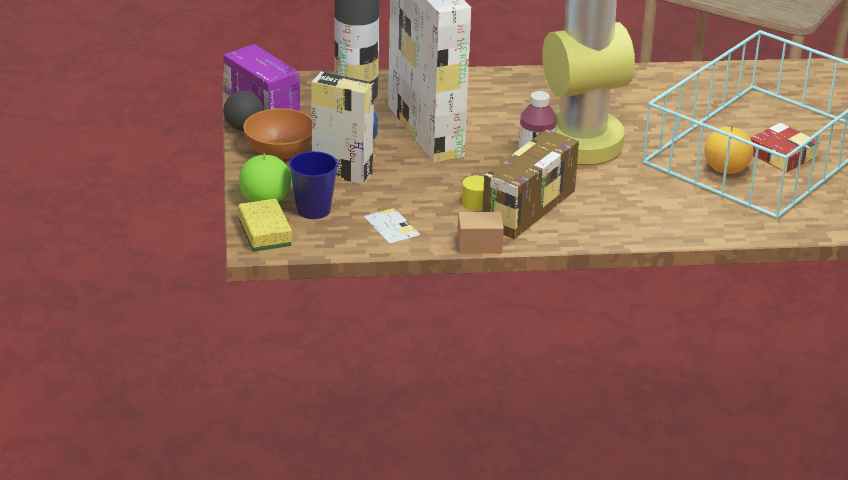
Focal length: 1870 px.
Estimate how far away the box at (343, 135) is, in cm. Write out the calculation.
True size ~ 17.3 cm
Opposite edges: (343, 76), (343, 179)
Size in pixels = 179 - 76 = 103 px
Distance = focal length * true size / size in pixels = 1870 * 17.3 / 103 = 314.1 cm
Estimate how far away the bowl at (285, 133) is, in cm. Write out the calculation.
True size ~ 10.9 cm
Opposite edges: (245, 133), (311, 133)
Size in pixels = 311 - 245 = 66 px
Distance = focal length * true size / size in pixels = 1870 * 10.9 / 66 = 308.8 cm
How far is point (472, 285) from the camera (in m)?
4.279
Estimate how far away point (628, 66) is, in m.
3.005
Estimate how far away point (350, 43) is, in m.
3.154
